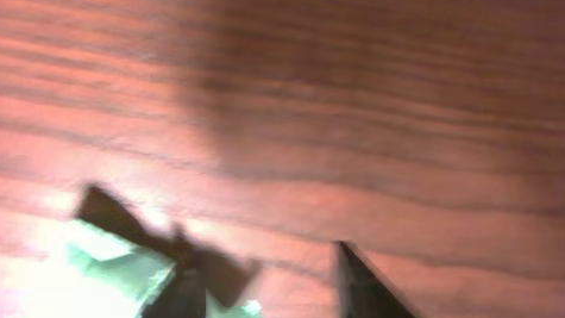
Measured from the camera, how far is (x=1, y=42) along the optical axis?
0.124 metres

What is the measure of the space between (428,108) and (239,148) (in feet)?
0.255

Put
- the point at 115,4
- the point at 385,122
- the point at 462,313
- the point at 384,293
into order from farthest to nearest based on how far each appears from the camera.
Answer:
1. the point at 462,313
2. the point at 385,122
3. the point at 115,4
4. the point at 384,293

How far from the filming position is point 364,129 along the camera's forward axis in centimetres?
15.5

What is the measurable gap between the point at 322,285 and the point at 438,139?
0.076 metres

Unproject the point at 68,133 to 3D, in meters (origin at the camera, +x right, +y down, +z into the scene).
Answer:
(-0.078, -0.009, 0.134)

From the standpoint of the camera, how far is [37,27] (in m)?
0.126

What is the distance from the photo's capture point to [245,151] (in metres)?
0.148

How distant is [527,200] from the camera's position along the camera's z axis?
175 mm

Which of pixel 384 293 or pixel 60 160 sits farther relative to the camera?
pixel 60 160

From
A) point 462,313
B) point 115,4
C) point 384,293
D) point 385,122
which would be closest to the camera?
point 384,293

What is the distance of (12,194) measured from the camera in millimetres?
135

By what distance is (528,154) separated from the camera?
17.0 centimetres

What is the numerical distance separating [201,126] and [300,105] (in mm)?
38

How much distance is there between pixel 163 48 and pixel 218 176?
0.052 metres

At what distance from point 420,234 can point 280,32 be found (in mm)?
102

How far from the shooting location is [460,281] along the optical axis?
17.7 centimetres

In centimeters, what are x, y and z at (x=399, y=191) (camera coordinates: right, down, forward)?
(4.8, 1.3, 16.3)

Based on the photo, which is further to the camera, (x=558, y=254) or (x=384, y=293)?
(x=558, y=254)

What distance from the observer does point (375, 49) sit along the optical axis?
14.9 centimetres

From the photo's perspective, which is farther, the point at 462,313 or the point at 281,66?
the point at 462,313

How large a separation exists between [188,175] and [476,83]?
121mm

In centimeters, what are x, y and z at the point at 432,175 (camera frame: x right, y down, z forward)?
(6.2, 0.7, 16.4)
